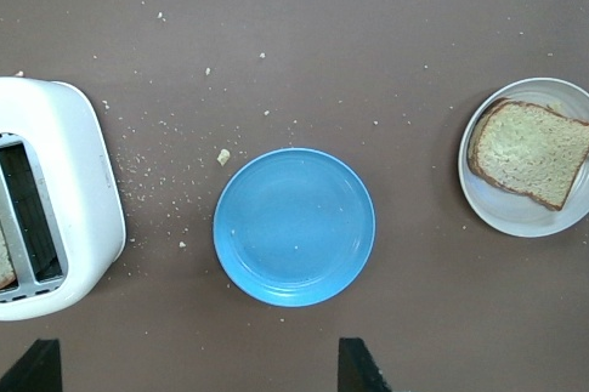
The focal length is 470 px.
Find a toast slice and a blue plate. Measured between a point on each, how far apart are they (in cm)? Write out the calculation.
Toast slice: at (527, 149), depth ≈ 57.2 cm
Blue plate: at (295, 216), depth ≈ 58.7 cm
Gap in the image plane ≈ 29.5 cm
Depth gap = 58.7 - 57.2 = 1.5 cm
Straight-line distance = sqrt(gap in the image plane^2 + depth gap^2) = sqrt(29.5^2 + 1.5^2) = 29.5 cm
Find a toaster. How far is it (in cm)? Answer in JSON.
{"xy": [30, 131], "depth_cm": 40.9}
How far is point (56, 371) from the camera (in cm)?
14.5
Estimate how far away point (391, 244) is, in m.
0.603
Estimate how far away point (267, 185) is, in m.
0.578
